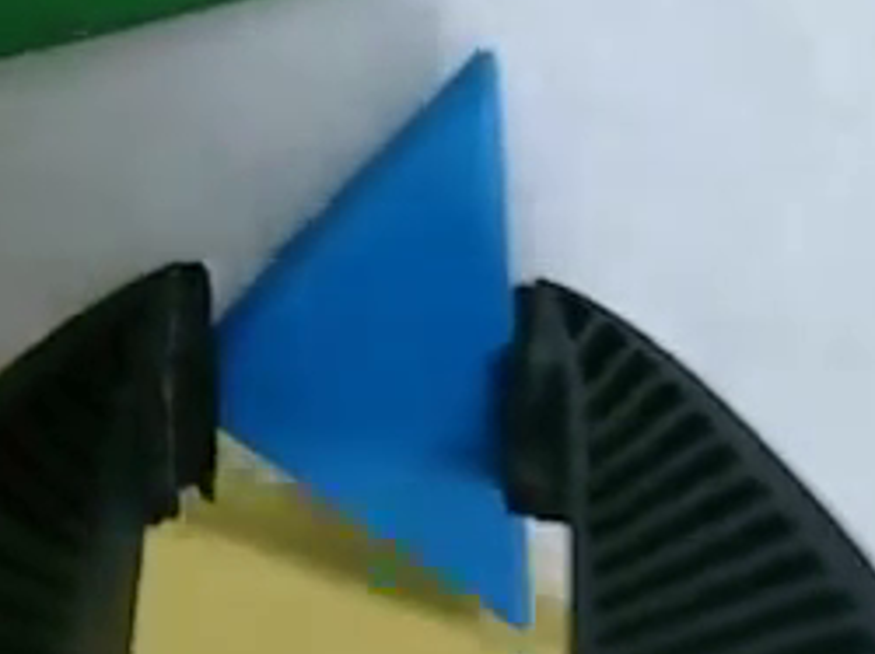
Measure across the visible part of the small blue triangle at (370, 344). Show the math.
True span ≈ 2.2 cm
Edges: (218, 353), (508, 337)
Span in pixels = sqrt((508 - 218)^2 + (353 - 337)^2) = 290 px
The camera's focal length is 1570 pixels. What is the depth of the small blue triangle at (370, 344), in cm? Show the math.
Distance = focal length * true span / span in pixels = 1570 * 2.2 / 290 = 11.9 cm
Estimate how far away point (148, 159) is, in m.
0.119
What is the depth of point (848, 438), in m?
0.127
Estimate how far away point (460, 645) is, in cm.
13.4
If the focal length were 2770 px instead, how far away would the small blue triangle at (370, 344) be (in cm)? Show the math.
Distance = focal length * true span / span in pixels = 2770 * 2.2 / 290 = 21.0 cm
